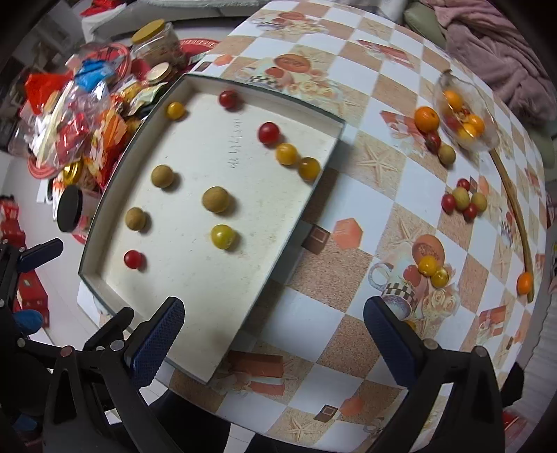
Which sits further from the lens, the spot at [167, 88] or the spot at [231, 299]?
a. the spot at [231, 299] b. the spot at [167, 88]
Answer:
b
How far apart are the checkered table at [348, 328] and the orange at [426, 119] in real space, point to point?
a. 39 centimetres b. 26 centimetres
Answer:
b
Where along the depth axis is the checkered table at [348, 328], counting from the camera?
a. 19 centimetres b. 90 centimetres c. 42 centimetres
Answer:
a
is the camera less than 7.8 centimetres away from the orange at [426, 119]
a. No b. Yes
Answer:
a
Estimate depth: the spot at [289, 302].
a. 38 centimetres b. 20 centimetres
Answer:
b
